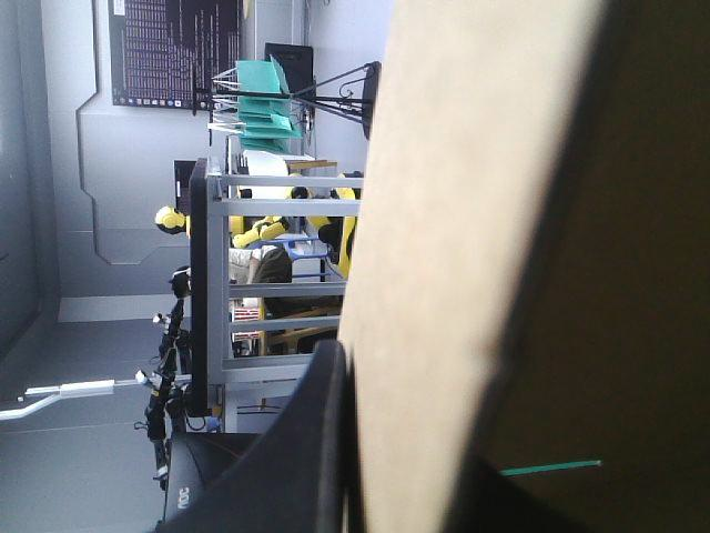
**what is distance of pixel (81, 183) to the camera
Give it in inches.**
219.2 inches from the camera.

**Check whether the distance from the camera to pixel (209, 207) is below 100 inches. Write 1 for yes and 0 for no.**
1

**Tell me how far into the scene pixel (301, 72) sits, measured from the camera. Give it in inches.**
That's 213.4 inches.

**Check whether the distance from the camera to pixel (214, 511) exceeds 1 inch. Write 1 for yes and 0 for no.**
1

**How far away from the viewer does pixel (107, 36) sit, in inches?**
Approximately 210.7 inches.

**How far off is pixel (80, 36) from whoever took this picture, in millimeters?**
About 5320 millimeters from the camera.

